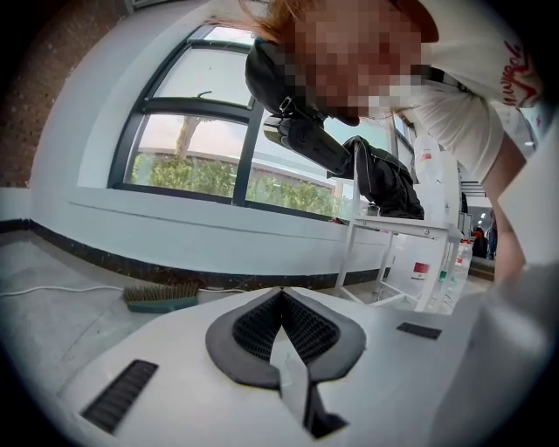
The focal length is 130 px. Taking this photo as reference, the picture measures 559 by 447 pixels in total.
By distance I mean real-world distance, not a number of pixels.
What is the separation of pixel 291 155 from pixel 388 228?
2.652 feet

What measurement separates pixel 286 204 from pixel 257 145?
1.556 feet

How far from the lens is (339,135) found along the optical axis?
107.0 centimetres

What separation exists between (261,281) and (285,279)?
0.116 metres

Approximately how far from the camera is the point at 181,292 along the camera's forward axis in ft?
1.290

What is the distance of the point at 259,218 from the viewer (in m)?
0.552

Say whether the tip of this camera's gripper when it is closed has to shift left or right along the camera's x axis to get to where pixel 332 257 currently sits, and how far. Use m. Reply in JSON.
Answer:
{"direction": "right", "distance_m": 0.282}

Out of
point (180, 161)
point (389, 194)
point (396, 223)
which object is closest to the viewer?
point (396, 223)

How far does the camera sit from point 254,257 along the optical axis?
1.824 feet

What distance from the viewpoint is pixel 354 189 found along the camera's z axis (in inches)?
22.76

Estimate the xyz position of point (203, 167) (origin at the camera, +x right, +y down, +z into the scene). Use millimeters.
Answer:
(-507, -366, 766)

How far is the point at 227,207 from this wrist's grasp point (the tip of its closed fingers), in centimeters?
46.9

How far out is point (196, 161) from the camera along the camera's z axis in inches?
29.50

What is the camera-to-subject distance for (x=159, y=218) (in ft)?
1.374

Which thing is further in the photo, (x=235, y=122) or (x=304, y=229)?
(x=235, y=122)

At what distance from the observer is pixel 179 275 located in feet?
1.492

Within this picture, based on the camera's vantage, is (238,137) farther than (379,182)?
Yes

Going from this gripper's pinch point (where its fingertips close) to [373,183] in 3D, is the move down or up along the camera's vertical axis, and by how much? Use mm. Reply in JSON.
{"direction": "up", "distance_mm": 238}

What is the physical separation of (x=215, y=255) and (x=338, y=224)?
0.634 meters

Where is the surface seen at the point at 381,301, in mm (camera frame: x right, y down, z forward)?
(437, 346, 436)

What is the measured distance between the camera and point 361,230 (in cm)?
75.7

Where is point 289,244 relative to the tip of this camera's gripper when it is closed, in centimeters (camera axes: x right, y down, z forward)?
(3.4, 5.3, 49.4)

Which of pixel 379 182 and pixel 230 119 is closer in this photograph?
pixel 379 182

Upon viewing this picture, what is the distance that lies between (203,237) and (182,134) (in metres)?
0.808

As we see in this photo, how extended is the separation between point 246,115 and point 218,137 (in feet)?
0.813

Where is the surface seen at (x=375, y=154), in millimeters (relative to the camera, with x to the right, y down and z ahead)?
(488, -348, 550)

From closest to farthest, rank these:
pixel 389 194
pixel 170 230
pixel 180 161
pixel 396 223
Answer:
pixel 396 223, pixel 170 230, pixel 389 194, pixel 180 161
